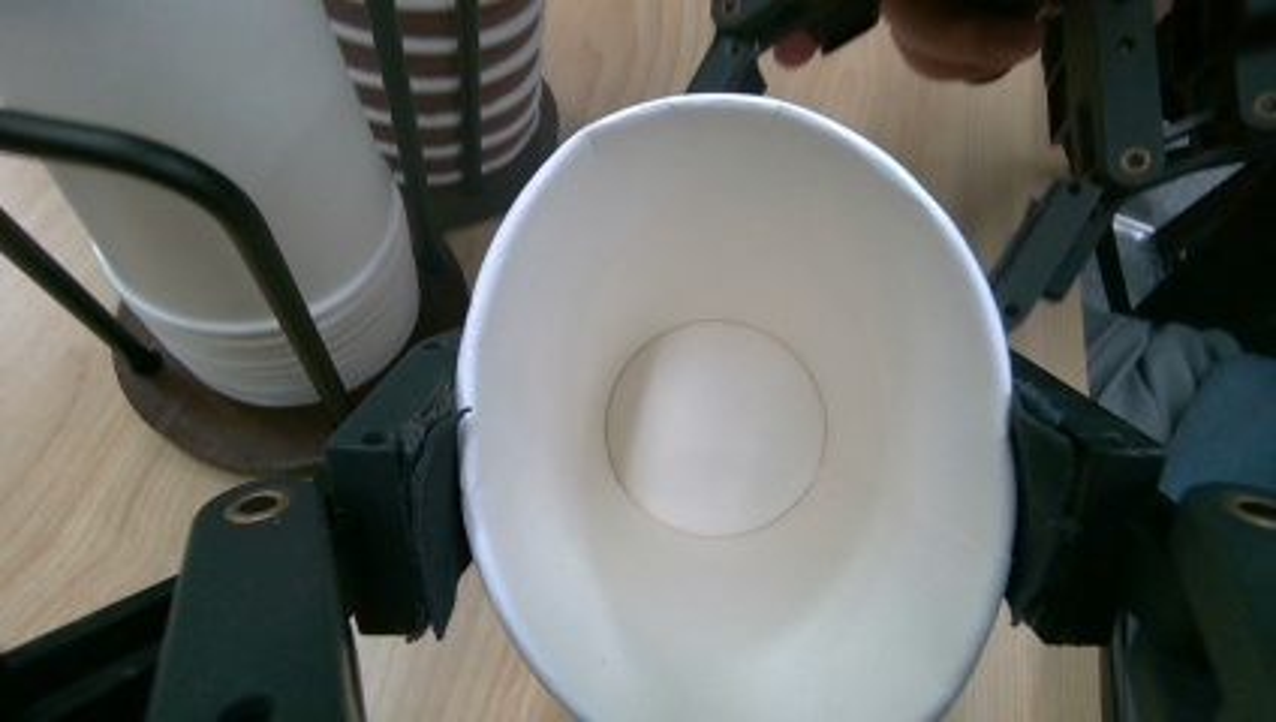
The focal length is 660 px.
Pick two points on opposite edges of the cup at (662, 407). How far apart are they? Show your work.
True size ≈ 6.5 cm
Opposite edges: (461, 407), (1006, 407)
Apparent size = 1006 − 461 = 545 px
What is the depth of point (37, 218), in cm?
22.7
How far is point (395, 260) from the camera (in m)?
0.186
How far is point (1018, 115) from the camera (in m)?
0.349
